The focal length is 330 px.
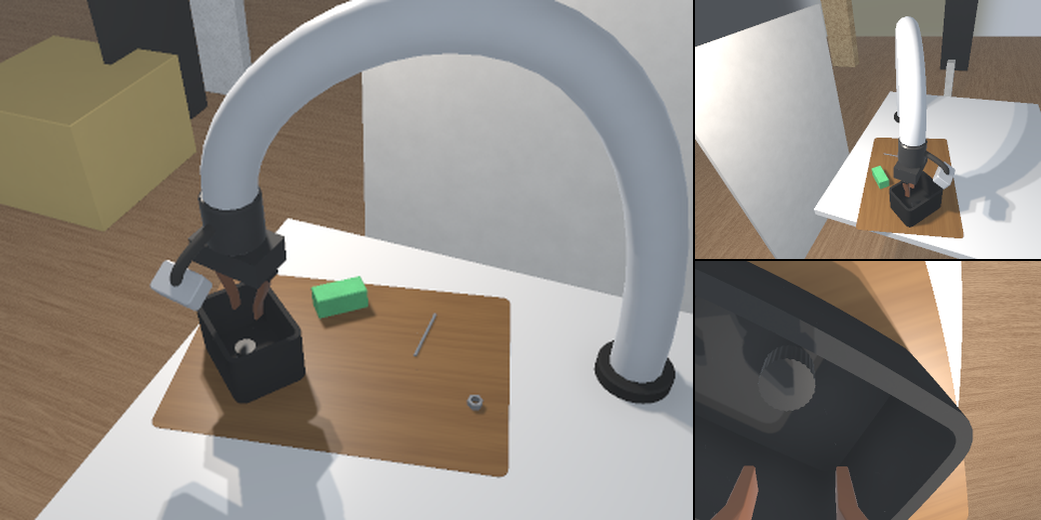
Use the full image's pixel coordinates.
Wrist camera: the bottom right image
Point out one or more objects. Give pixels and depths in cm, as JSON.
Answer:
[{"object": "bin", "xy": [719, 423], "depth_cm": 17.3}]

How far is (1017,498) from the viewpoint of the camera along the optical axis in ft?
4.603

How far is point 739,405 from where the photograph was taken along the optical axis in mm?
171

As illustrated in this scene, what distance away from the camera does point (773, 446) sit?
0.185 m

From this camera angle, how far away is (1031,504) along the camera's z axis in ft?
4.746

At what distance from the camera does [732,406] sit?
170 millimetres

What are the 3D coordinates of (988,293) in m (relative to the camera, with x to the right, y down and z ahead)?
(0.386, -0.309, 0.974)

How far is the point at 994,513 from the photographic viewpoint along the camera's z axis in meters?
1.417

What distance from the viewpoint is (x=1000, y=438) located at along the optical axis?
1.223 m

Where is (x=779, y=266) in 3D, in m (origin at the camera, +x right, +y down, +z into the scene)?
(-0.040, -0.061, 0.148)

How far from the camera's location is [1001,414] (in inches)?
46.25
